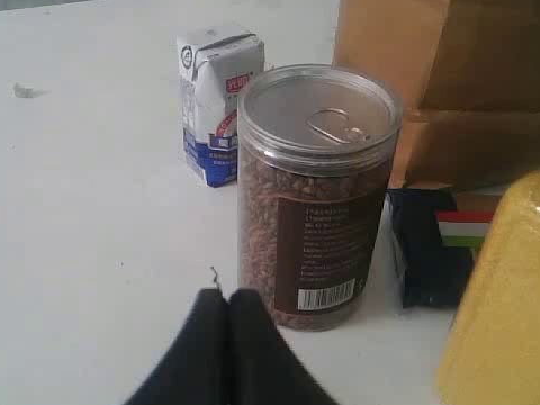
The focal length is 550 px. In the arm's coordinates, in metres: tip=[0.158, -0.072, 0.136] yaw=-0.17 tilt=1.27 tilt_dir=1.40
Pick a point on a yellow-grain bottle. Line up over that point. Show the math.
Yellow-grain bottle: at (521, 320)
Spot straight below the gripper: below the picture
Offset right in the picture ≈ 0.110 m
Offset up in the picture ≈ 0.057 m
Picture right, in the arm's axes = (cos(yaw), sin(yaw)) = (cos(-0.17), sin(-0.17)) = (0.986, -0.169)
Picture up, in the arm's axes = (-sin(yaw), cos(yaw)) = (0.169, 0.986)
Move = offset right × picture right + offset up × picture up = 0.110 × (0.986, -0.169) + 0.057 × (0.169, 0.986) = (0.118, 0.038) m
Goal = tip + move = (0.158, -0.072) + (0.118, 0.038) = (0.276, -0.034) m
Length of the move = √(0.118² + 0.038²) = 0.124 m
Lined up before moving (within 0.02 m)? 0.124 ≥ 0.02, so no
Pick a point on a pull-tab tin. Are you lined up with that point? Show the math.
Pull-tab tin: at (318, 200)
Spot straight below the gripper: below the picture
Offset right in the picture ≈ 0.042 m
Offset up in the picture ≈ 0.111 m
Picture right, in the arm's axes = (cos(yaw), sin(yaw)) = (cos(-0.17), sin(-0.17)) = (0.986, -0.169)
Picture up, in the arm's axes = (-sin(yaw), cos(yaw)) = (0.169, 0.986)
Move = offset right × picture right + offset up × picture up = 0.042 × (0.986, -0.169) + 0.111 × (0.169, 0.986) = (0.060, 0.102) m
Goal = tip + move = (0.158, -0.072) + (0.060, 0.102) = (0.218, 0.030) m
Length of the move = √(0.060² + 0.102²) = 0.118 m
Lined up (within 0.02 m)? 0.118 ≥ 0.02, so no
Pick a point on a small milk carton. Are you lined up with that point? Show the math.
Small milk carton: at (217, 99)
Spot straight below the gripper: below the picture
Offset right in the picture ≈ -0.004 m
Offset up in the picture ≈ 0.235 m
Picture right, in the arm's axes = (cos(yaw), sin(yaw)) = (cos(-0.17), sin(-0.17)) = (0.986, -0.169)
Picture up, in the arm's axes = (-sin(yaw), cos(yaw)) = (0.169, 0.986)
Move = offset right × picture right + offset up × picture up = -0.004 × (0.986, -0.169) + 0.235 × (0.169, 0.986) = (0.036, 0.232) m
Goal = tip + move = (0.158, -0.072) + (0.036, 0.232) = (0.194, 0.160) m
Length of the move = √(0.036² + 0.232²) = 0.235 m
Lined up (within 0.02 m)? 0.235 ≥ 0.02, so no
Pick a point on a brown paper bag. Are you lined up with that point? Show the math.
Brown paper bag: at (470, 48)
Spot straight below the gripper: below the picture
Offset right in the picture ≈ 0.134 m
Offset up in the picture ≈ 0.212 m
Picture right, in the arm's axes = (cos(yaw), sin(yaw)) = (cos(-0.17), sin(-0.17)) = (0.986, -0.169)
Picture up, in the arm's axes = (-sin(yaw), cos(yaw)) = (0.169, 0.986)
Move = offset right × picture right + offset up × picture up = 0.134 × (0.986, -0.169) + 0.212 × (0.169, 0.986) = (0.168, 0.186) m
Goal = tip + move = (0.158, -0.072) + (0.168, 0.186) = (0.326, 0.114) m
Length of the move = √(0.168² + 0.186²) = 0.251 m
Lined up (within 0.02 m)? 0.251 ≥ 0.02, so no
